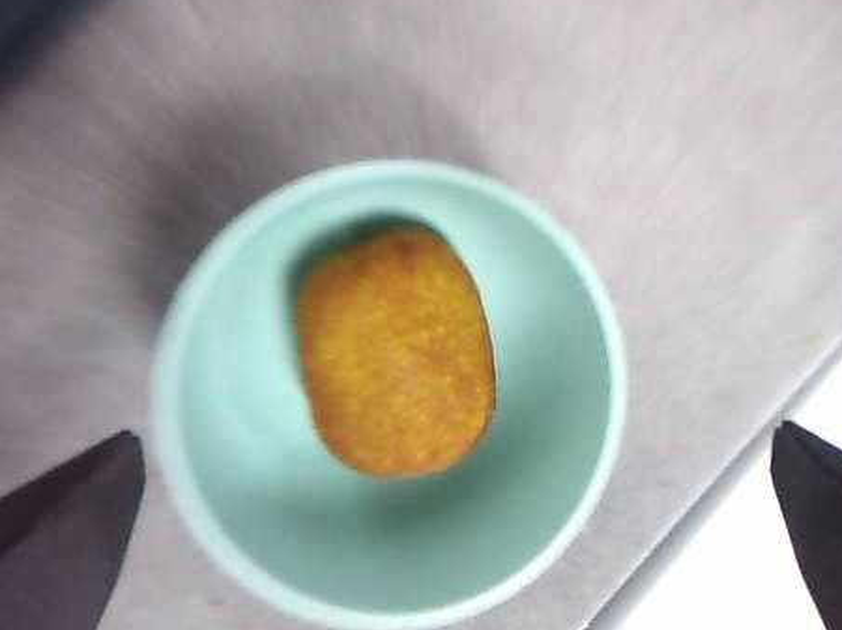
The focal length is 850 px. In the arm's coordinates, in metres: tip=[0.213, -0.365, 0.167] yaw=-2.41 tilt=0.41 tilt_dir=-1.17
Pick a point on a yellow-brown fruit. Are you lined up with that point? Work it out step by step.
Yellow-brown fruit: at (397, 352)
Where the gripper would land: (409, 366)
Offset right in the image ~ -0.003 m
Offset up in the image ~ 0.004 m
Image right, in the arm's axes = (cos(yaw), sin(yaw)) = (cos(-2.41), sin(-2.41)) = (-0.744, -0.668)
Image up, in the arm's axes = (-sin(yaw), cos(yaw)) = (0.668, -0.744)
Move = offset right * image right + offset up * image up = -0.003 * (-0.744, -0.668) + 0.004 * (0.668, -0.744) = (0.005, -0.001) m
New position = tip + move = (0.213, -0.365) + (0.005, -0.001) = (0.218, -0.366) m
Length of the move = sqrt(0.005**2 + (-0.001)**2) = 0.005 m
Lined up (within 0.02 m)? 0.005 < 0.02, so yes
